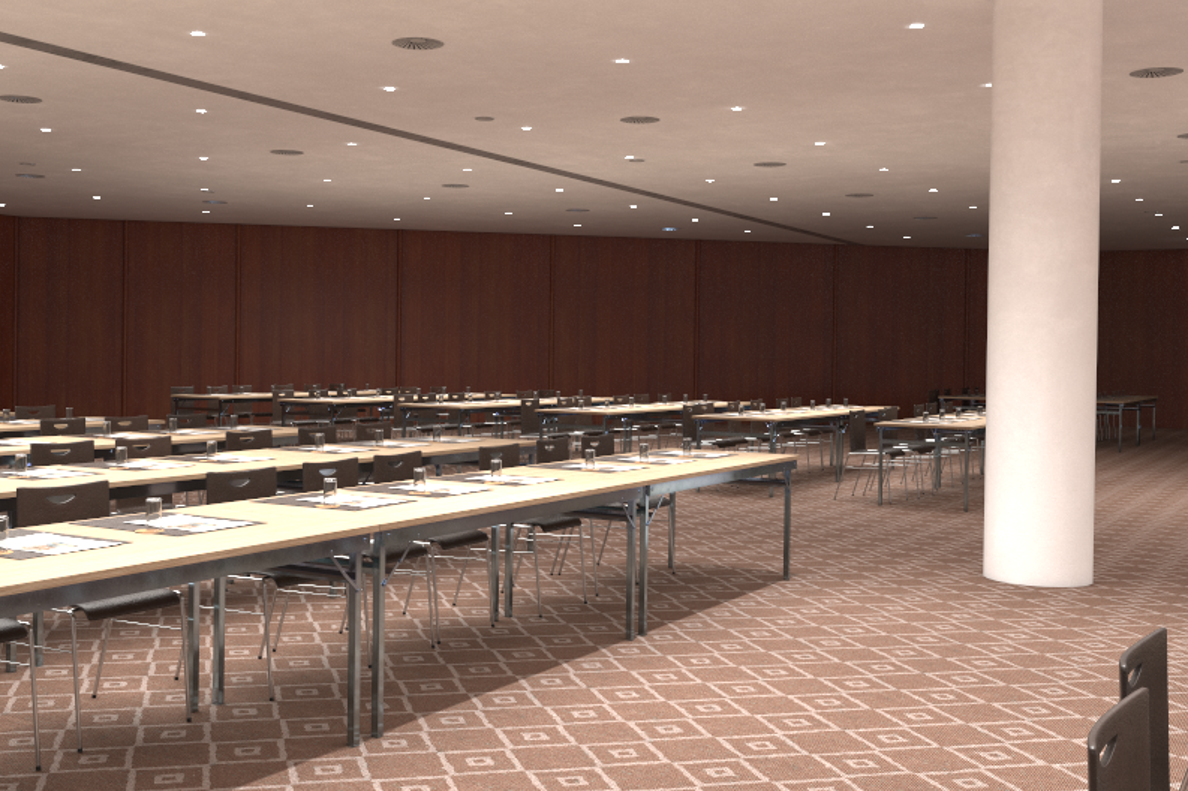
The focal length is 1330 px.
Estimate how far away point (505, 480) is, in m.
6.862
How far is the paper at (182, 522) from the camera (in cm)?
495.9
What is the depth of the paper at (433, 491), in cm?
634.7
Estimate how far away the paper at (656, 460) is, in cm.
822.6
